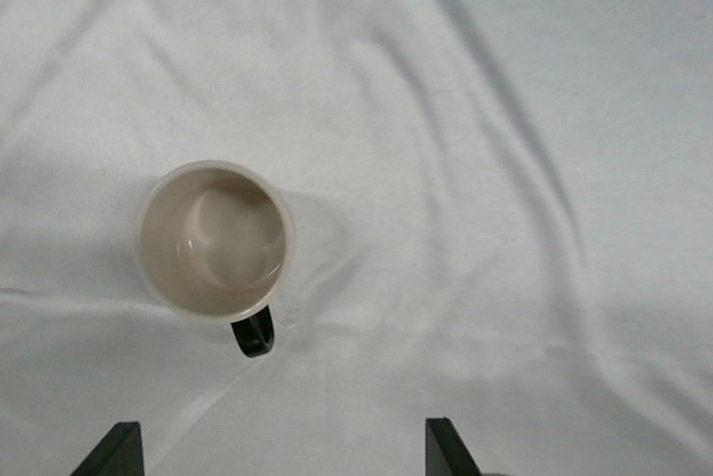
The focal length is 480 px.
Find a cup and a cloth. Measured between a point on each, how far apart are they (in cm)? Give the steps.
Cup: pixel (217, 236), depth ≈ 35.9 cm
Cloth: pixel (479, 125), depth ≈ 35.1 cm
Gap in the image plane ≈ 20.9 cm
Depth gap = 35.9 - 35.1 = 0.8 cm
Total distance = sqrt(gap in the image plane^2 + depth gap^2) = sqrt(20.9^2 + 0.8^2) = 20.9 cm
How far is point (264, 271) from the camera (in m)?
0.359
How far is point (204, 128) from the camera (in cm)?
35.6
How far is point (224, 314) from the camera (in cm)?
28.9
